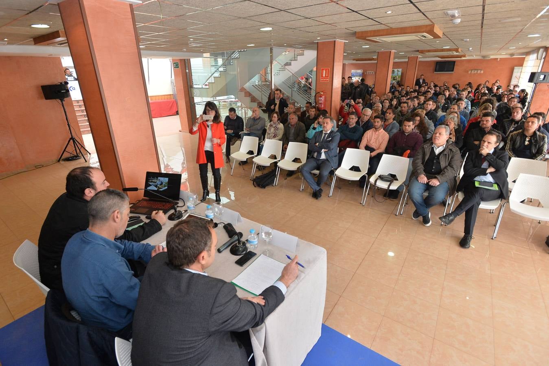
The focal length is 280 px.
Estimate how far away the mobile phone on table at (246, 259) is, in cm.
217.6
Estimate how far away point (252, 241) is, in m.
2.330
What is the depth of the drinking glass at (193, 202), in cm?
303.4
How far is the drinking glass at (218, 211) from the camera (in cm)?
279.3
